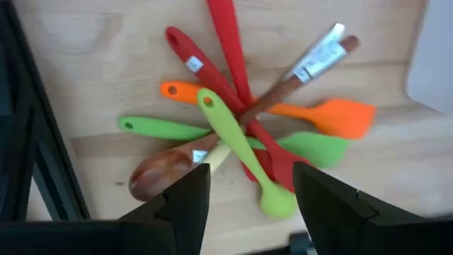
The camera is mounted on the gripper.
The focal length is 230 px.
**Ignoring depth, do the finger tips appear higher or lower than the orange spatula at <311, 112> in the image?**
lower

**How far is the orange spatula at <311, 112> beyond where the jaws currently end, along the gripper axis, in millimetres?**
117 mm

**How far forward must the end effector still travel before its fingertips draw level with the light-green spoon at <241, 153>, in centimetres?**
8.7 cm

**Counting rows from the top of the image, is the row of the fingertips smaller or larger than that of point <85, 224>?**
smaller

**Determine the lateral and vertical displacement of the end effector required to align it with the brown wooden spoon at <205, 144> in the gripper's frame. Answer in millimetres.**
32 mm left / 31 mm down

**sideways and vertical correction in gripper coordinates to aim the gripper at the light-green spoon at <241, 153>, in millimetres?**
1 mm right / 33 mm down

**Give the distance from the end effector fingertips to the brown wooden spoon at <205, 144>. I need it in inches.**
4.4 in

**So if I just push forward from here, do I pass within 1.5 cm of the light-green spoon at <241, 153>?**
no

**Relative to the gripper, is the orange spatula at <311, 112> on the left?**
no

